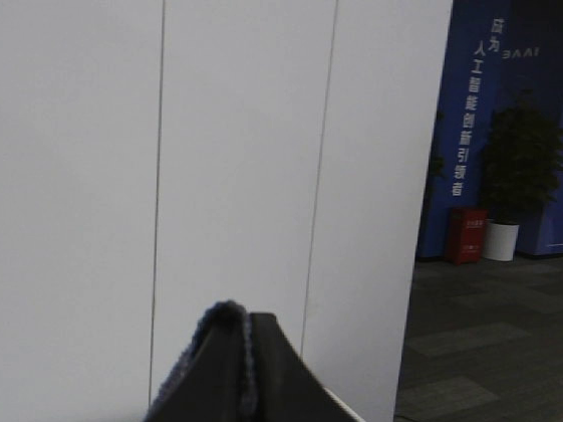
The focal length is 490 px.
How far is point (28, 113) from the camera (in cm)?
87.6
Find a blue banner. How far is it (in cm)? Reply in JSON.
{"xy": [485, 112], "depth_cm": 490.2}
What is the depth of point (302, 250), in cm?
121.5
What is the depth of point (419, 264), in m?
4.924
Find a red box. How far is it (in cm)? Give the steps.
Position in the image: (467, 236)
Opposite edges: (462, 263), (468, 207)
Apparent size = √((468 - 462)² + (263 - 207)²) = 56 px
Real size ≈ 56.3 cm
Depth = focal length × real size / apparent size = 490 × 56.3 / 56 = 492.6 cm
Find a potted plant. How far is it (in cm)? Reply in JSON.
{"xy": [520, 162], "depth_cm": 492.9}
